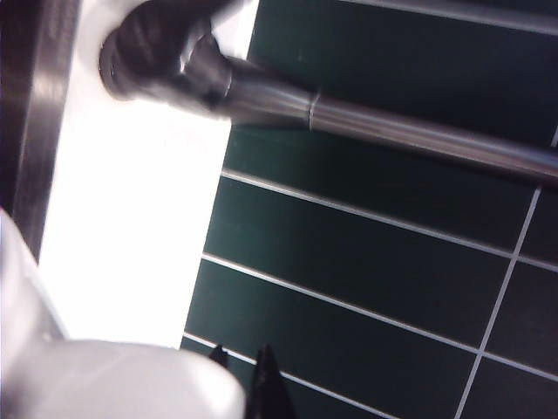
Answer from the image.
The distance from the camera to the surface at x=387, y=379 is 61.6 cm.
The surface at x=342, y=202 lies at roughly 59.1 cm from the camera.
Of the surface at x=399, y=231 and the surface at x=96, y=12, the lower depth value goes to the surface at x=96, y=12.
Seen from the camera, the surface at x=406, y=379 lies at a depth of 60.9 cm.
